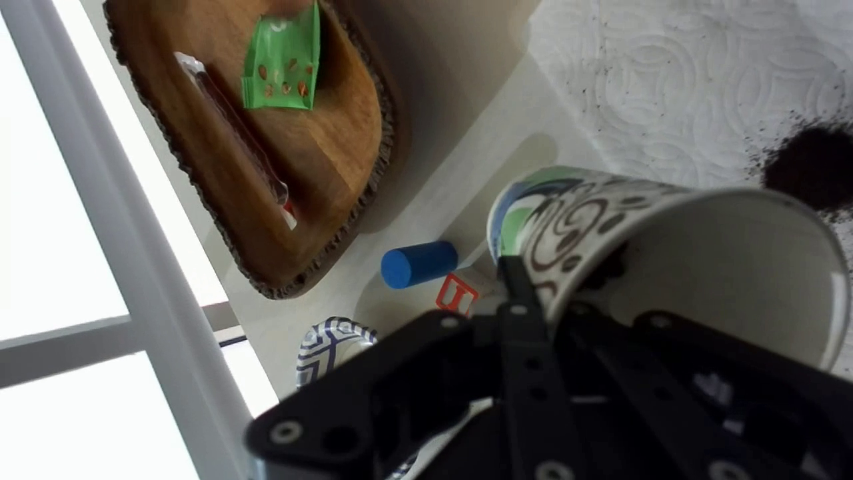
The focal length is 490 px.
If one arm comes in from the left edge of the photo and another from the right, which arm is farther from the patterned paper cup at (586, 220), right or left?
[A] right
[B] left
[B] left
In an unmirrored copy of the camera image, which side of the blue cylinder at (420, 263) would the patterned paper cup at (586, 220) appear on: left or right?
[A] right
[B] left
[A] right
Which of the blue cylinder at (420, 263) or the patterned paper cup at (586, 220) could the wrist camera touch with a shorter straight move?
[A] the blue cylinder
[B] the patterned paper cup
[B] the patterned paper cup
